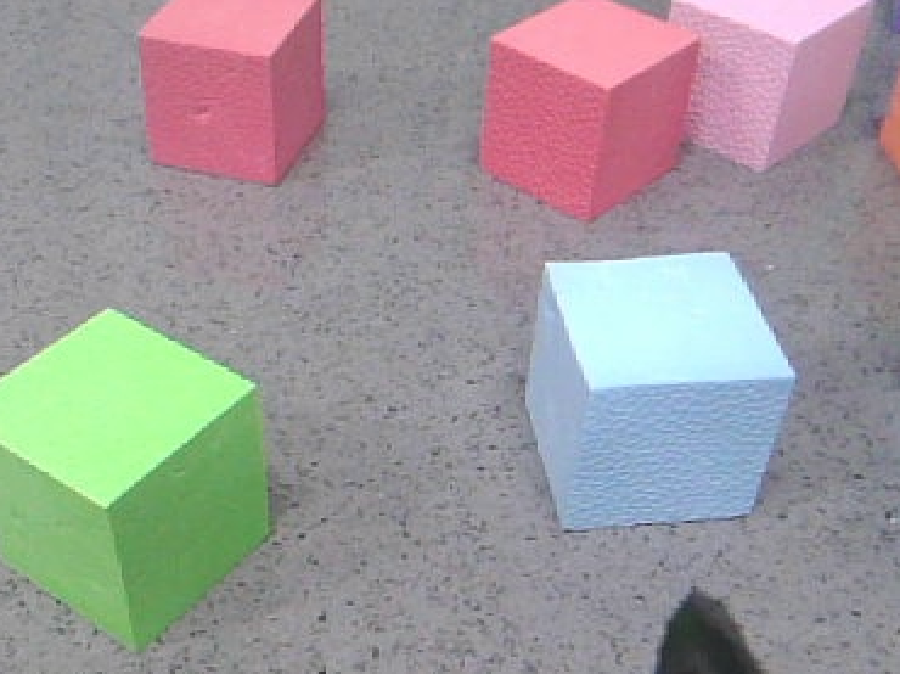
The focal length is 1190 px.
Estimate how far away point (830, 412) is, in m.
0.410
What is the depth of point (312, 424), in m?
0.411
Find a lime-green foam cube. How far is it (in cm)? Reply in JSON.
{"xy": [115, 448], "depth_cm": 31.4}
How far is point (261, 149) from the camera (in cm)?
50.7
